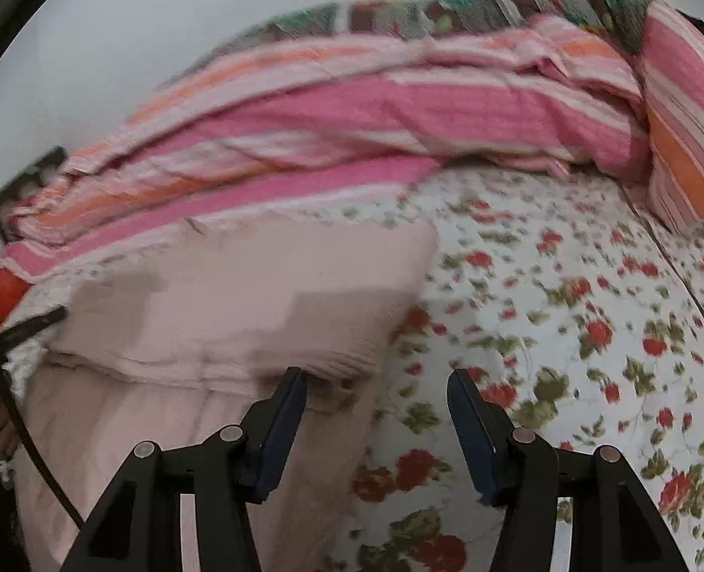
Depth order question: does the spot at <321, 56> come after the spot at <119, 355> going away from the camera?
yes
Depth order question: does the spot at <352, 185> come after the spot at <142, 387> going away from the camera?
yes
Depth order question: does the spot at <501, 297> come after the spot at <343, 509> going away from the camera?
yes
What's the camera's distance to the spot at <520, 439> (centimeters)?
6 centimetres
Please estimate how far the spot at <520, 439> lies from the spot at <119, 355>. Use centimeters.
23 centimetres
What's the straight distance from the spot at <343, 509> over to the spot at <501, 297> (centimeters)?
15 centimetres
